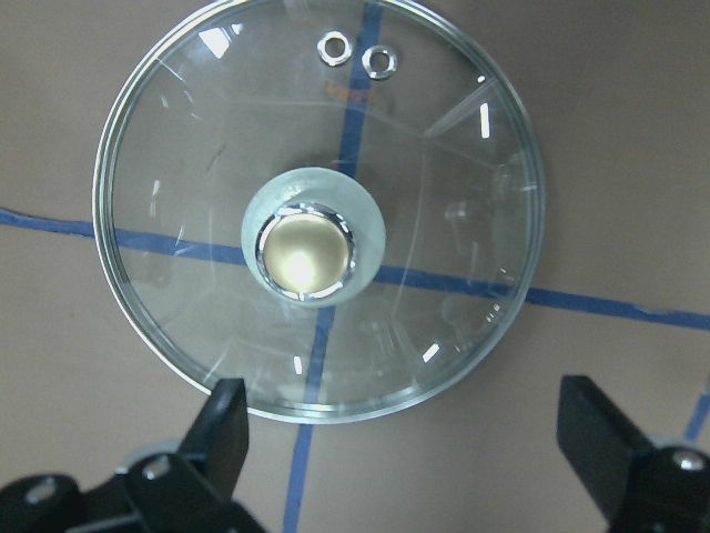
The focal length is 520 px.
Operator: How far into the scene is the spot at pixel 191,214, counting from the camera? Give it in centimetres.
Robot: That's 27 centimetres.
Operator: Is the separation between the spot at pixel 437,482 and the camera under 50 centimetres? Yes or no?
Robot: yes
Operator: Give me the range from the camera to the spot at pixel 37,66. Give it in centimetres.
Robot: It's about 24 centimetres away.
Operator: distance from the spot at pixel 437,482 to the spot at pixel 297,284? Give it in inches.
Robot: 7 inches
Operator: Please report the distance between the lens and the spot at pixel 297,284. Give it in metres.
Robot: It's roughly 0.19 metres from the lens.
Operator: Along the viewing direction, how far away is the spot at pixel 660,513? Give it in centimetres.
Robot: 8 centimetres, roughly.
